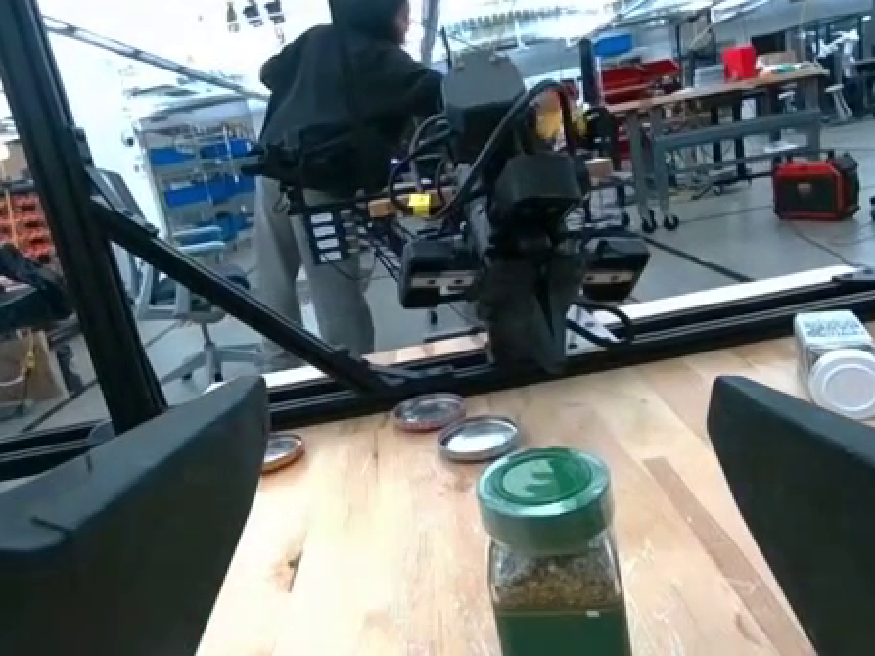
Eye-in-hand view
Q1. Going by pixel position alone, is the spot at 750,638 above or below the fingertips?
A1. below

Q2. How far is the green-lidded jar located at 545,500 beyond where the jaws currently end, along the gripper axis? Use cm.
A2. 6.9 centimetres

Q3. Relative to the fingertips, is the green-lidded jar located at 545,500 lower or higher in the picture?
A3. lower

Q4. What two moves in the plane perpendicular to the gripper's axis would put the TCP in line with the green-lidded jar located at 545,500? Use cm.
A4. right by 2.5 centimetres, then down by 7.3 centimetres

